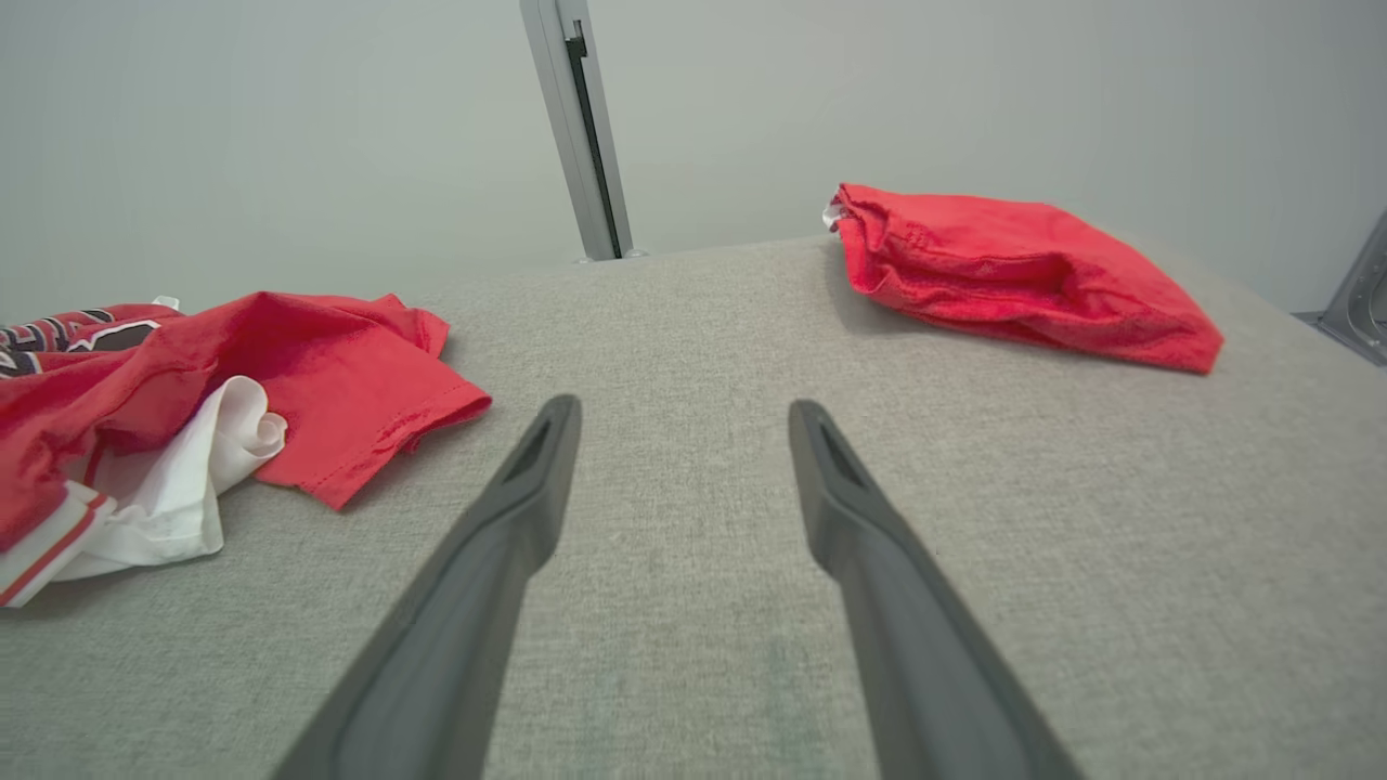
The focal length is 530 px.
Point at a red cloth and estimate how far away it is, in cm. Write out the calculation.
Location: (999, 269)
Opposite edges: (842, 239), (1193, 301)
Span in the image = √((1193 − 842)² + (301 − 239)²) = 356 px
Physical span ≈ 15.5 cm
Distance = focal length × physical span ÷ span in the image = 530 × 15.5 ÷ 356 = 23.1 cm
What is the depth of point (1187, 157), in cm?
58.5
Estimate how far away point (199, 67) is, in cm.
55.0
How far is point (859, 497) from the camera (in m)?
0.082
